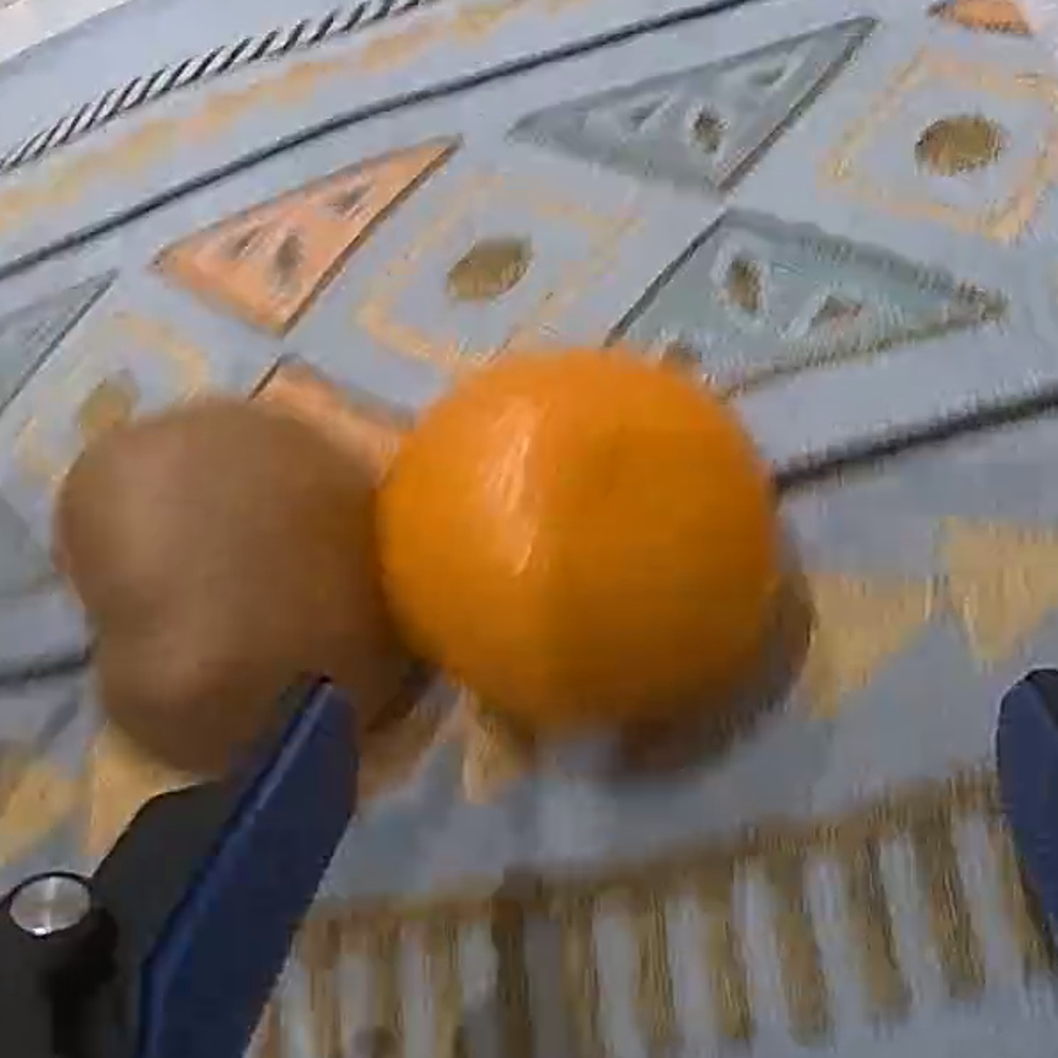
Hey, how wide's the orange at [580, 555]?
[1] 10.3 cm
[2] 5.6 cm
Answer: [2]
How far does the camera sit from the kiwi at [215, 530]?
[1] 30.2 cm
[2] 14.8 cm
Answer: [2]
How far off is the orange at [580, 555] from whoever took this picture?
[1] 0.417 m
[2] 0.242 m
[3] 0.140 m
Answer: [3]
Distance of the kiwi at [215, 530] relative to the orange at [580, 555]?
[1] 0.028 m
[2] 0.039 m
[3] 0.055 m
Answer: [3]
